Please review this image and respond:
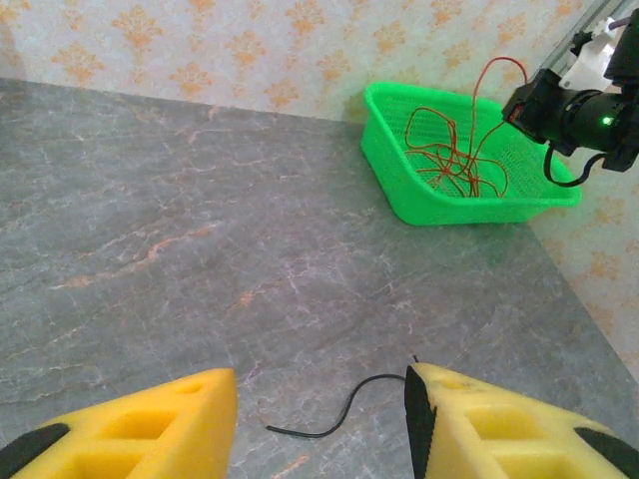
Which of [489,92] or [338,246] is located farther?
[489,92]

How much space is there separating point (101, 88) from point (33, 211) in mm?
230

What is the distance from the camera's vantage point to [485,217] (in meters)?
0.621

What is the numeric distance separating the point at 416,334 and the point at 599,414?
0.900 feet

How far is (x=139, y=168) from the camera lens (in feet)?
1.608

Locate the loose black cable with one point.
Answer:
[342, 415]

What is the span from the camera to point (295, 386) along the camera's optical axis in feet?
1.295

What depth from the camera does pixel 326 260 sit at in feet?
1.661

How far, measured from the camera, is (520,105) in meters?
0.461

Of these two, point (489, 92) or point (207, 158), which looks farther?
point (489, 92)

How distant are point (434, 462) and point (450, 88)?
767 mm

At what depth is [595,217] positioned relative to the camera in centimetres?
68.2

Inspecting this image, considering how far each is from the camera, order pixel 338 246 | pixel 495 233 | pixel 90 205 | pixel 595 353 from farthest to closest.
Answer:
pixel 495 233, pixel 595 353, pixel 338 246, pixel 90 205

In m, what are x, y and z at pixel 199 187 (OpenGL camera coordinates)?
(-0.149, 0.069, -0.505)

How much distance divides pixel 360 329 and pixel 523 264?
0.352 metres

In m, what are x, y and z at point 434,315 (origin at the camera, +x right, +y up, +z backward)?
(0.158, -0.099, -0.515)

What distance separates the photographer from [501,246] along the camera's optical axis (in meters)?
0.657

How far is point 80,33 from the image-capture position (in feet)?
1.593

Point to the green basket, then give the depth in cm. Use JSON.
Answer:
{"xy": [400, 190], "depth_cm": 56.6}
